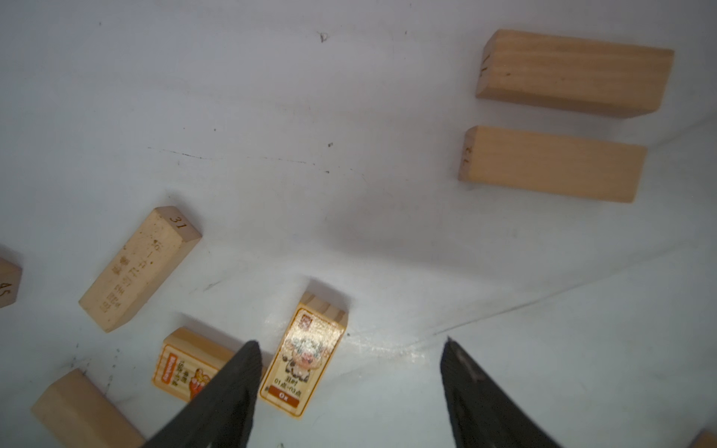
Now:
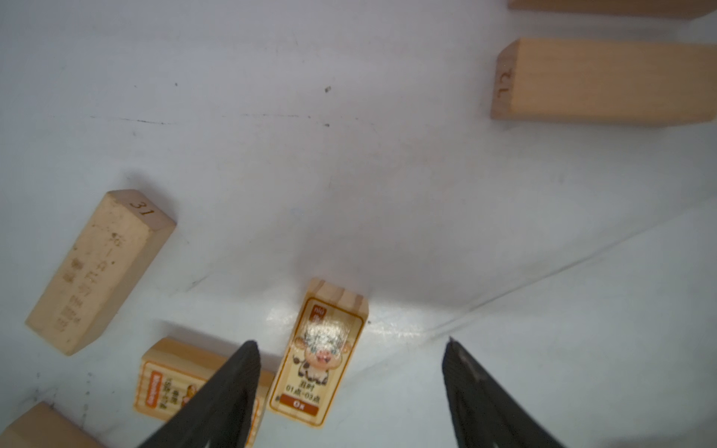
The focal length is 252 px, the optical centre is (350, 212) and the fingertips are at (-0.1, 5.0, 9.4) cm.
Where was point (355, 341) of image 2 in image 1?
[333, 348]
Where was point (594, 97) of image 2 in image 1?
[534, 175]
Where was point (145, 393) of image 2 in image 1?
[162, 371]
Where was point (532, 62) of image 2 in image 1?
[487, 144]
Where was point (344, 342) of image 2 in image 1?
[325, 348]
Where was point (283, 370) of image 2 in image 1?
[273, 365]
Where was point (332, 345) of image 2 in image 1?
[315, 349]
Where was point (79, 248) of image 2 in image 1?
[128, 249]
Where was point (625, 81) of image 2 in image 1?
[559, 166]
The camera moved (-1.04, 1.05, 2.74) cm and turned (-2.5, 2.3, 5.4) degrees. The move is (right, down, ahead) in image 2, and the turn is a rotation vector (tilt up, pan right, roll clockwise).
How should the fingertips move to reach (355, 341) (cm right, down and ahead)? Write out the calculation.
Match in image 1: (333, 348)
Lens distortion: small
Corrected for the turn = (333, 348) rotated by (2.5, -2.3, -5.4) degrees = (335, 336)
Disparity in x = 335 − 355 = -20 px
Pixels from centre = 335 − 350 = -15 px
Depth = (focal length × move right − pixels from centre × move ahead) / disparity = (252 × (-1.04) − (-15) × 2.74) / (-20) = (-262.08 − (-41.1)) / (-20) = -220.98 / (-20) = 11.0 cm
Right of the camera ≈ 0.2 cm
Down from the camera ≈ 5.3 cm
From the fingertips = (right, down, depth) − fingertips = (0.2, 5.3, 11.0) − (-0.1, 5.0, 9.4) = (0.3, 0.3, 1.6) cm
Between the fingers? maybe
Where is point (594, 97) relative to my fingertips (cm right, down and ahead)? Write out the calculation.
Match in image 1: (534, 175)
Lens distortion: small
Corrected for the turn = (534, 175) rotated by (2.5, -2.3, -5.4) degrees = (516, 148)
Disparity in x = 516 − 594 = -78 px
Pixels from centre = 516 − 350 = 166 px
Depth = (focal length × move right − pixels from centre × move ahead) / disparity = (252 × (-1.04) − 166 × 2.74) / (-78) = (-262.08 − 454.84) / (-78) = -716.92 / (-78) = 9.2 cm
Right of the camera ≈ 9.0 cm
Down from the camera ≈ -3.9 cm
From the fingertips = (right, down, depth) − fingertips = (9.0, -3.9, 9.2) − (-0.1, 5.0, 9.4) = (9.1, -8.9, -0.2) cm
Between the fingers? no
